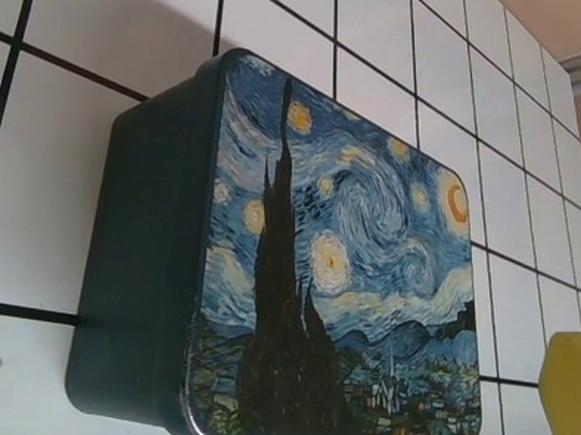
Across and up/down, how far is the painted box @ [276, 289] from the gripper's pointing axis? Right 0.3 in, then down 2.2 in
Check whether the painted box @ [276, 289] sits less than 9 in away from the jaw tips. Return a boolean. True
